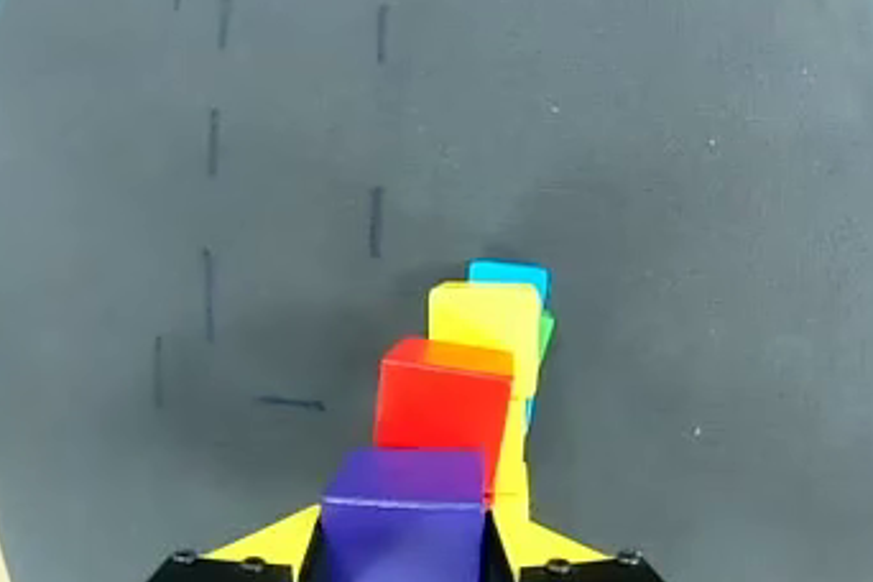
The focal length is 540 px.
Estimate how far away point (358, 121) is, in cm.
23.5
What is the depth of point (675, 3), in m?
0.205
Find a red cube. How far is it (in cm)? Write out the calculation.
Pixel: (442, 394)
Opposite edges: (380, 402), (503, 425)
Span in pixels = sqrt((503 - 380)**2 + (425 - 402)**2) = 125 px
Real span ~ 2.9 cm
Depth = focal length * real span / span in pixels = 540 * 2.9 / 125 = 12.5 cm
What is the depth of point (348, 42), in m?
0.232
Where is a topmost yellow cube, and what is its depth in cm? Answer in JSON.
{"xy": [470, 312], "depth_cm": 14.8}
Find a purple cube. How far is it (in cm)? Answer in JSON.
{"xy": [404, 514], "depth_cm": 9.4}
